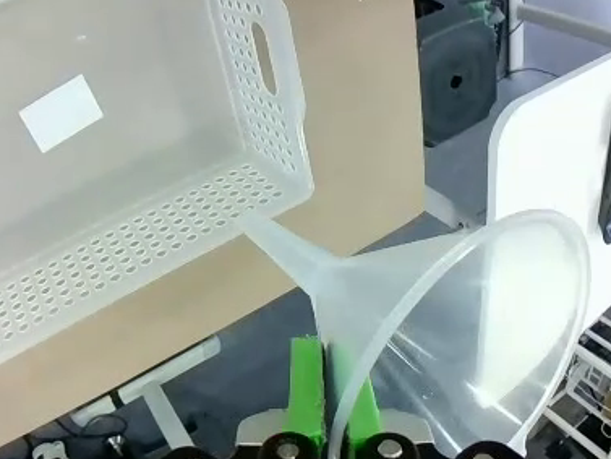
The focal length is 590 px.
closest to cam between the point at (405,83) and the point at (461,107)? the point at (405,83)
Range to the point at (175,343)? approximately 51.7 cm
What's the range from the camera to the point at (243,242)? approximately 51.1 cm
Report the depth value at the point at (464,117). approximately 131.6 cm
How far do you reckon the point at (405,83) is from the point at (175,343)? approximately 32.1 cm
Guess how far the point at (378,295) is from the lens. approximately 13.1 cm
If I'm looking through this camera, how far away is the point at (339,124)? approximately 51.5 cm
